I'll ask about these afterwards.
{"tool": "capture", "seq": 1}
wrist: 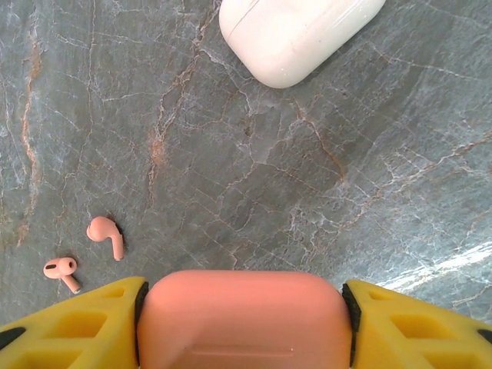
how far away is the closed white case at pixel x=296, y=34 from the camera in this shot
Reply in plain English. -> The z-distance from the camera to the closed white case at pixel x=296, y=34 is 4.2 inches.
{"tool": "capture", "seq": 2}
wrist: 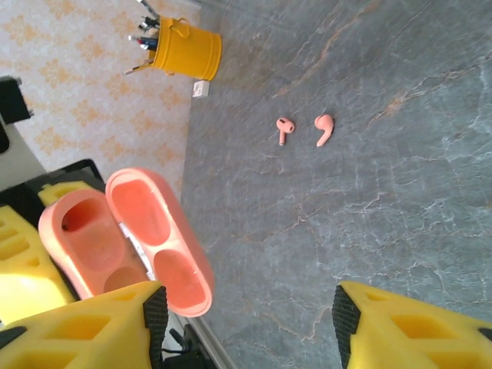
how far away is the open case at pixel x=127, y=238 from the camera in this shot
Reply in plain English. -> Seen from the camera, the open case at pixel x=127, y=238 lies at a depth of 4.5 inches.
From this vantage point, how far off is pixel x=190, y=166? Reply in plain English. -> Seen from the camera, pixel x=190, y=166 lies at a depth of 26.7 inches.
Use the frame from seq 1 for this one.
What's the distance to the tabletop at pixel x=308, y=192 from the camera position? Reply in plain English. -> The depth of the tabletop at pixel x=308, y=192 is 5.7 inches.
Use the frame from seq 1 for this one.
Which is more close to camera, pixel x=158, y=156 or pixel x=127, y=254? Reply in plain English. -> Checking pixel x=158, y=156 against pixel x=127, y=254, the one with less depth is pixel x=158, y=156.
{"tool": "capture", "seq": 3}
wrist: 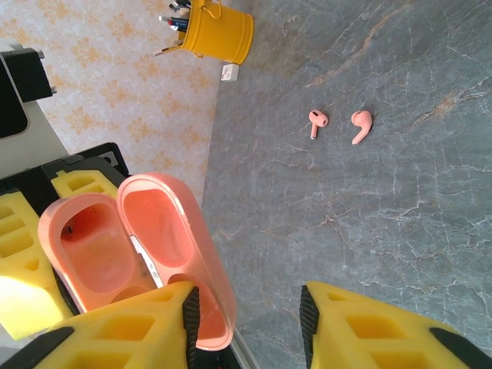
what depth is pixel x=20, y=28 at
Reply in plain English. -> The camera sees pixel x=20, y=28 at a depth of 23.0 inches.
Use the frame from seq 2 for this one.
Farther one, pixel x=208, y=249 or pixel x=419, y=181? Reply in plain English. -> Between pixel x=208, y=249 and pixel x=419, y=181, the greater distance from the camera belongs to pixel x=208, y=249.
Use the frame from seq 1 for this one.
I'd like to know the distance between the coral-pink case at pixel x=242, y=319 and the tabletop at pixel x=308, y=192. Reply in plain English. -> A string stretched from the coral-pink case at pixel x=242, y=319 to the tabletop at pixel x=308, y=192 would measure 3.2 inches.
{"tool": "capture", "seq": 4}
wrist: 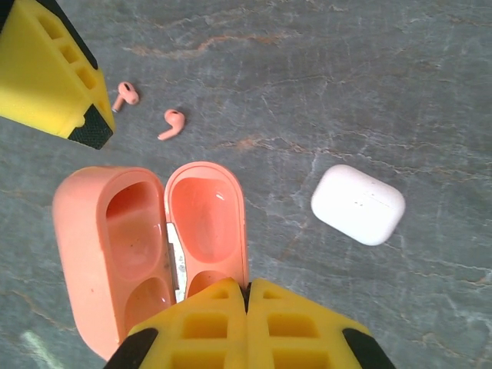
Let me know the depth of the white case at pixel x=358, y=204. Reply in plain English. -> The distance between the lens and the white case at pixel x=358, y=204 is 8.1 inches.
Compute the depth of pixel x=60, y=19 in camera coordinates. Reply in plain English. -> The camera sees pixel x=60, y=19 at a depth of 5.2 inches.
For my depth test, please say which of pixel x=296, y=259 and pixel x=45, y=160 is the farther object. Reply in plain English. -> Comparing pixel x=296, y=259 with pixel x=45, y=160, the object at greater depth is pixel x=45, y=160.
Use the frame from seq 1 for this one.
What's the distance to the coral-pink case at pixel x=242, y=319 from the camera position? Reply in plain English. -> Relative to the camera, the coral-pink case at pixel x=242, y=319 sits at a depth of 2.9 inches.
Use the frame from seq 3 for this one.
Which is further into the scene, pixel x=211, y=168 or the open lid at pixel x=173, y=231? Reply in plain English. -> In terms of distance to the camera, between pixel x=211, y=168 and the open lid at pixel x=173, y=231 the larger belongs to pixel x=211, y=168.
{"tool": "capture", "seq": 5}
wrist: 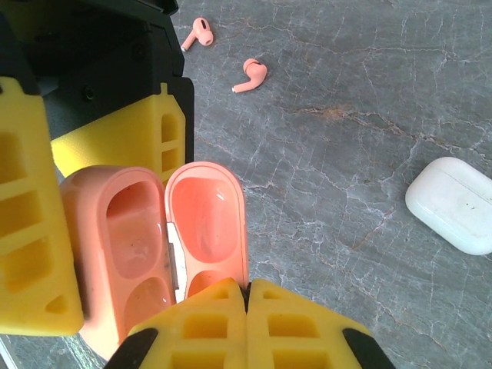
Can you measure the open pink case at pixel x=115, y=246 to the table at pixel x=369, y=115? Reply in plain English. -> A straight line from the open pink case at pixel x=115, y=246 to the table at pixel x=369, y=115 would be 7.9 inches long.
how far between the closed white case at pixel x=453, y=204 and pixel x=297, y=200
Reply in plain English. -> The distance from the closed white case at pixel x=453, y=204 to pixel x=297, y=200 is 3.9 inches.
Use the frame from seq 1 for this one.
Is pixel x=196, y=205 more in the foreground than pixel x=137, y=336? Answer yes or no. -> no
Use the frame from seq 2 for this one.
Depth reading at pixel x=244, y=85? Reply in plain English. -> From where the picture was taken, pixel x=244, y=85 is about 18.6 inches away.
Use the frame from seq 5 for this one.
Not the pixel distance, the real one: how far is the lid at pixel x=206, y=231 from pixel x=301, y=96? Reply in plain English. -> The real-world distance between the lid at pixel x=206, y=231 and pixel x=301, y=96 is approximately 7.1 inches.
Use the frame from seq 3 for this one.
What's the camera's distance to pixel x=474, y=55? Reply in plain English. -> The camera sees pixel x=474, y=55 at a depth of 8.0 inches.
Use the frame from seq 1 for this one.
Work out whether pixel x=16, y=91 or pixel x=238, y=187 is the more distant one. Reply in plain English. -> Of pixel x=16, y=91 and pixel x=238, y=187, the one with the larger depth is pixel x=16, y=91.
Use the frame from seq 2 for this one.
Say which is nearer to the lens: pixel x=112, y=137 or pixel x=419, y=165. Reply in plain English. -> Of pixel x=112, y=137 and pixel x=419, y=165, the one in front from the camera's view is pixel x=419, y=165.
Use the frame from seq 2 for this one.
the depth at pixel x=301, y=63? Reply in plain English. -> The camera is separated from pixel x=301, y=63 by 13.8 inches.
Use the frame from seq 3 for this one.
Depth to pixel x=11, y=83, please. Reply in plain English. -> The photo places pixel x=11, y=83 at a depth of 5.4 inches.
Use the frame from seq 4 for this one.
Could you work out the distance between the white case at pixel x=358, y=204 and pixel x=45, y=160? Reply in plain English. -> Straight-line distance, the white case at pixel x=358, y=204 to pixel x=45, y=160: 12.9 inches.
